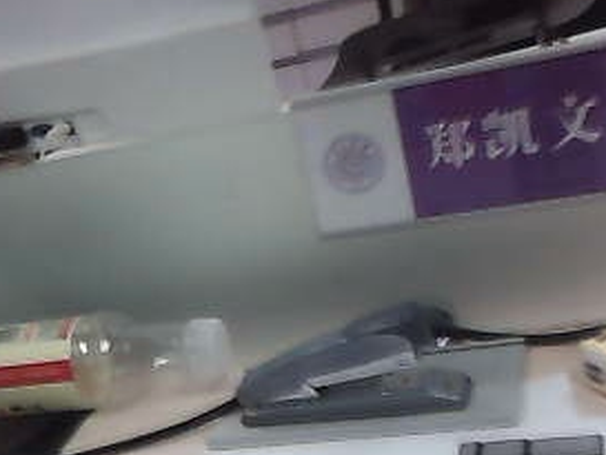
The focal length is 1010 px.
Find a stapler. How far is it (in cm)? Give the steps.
Location: (378, 367)
Edge pixels: (245, 375), (441, 355)
Apparent size = √((441 - 245)² + (375 - 355)²) = 197 px
Actual size ≈ 11.9 cm
Distance = focal length × actual size / apparent size = 1010 × 11.9 / 197 = 61.0 cm
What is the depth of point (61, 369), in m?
0.659
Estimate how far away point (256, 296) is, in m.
0.665
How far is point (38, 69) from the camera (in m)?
0.801
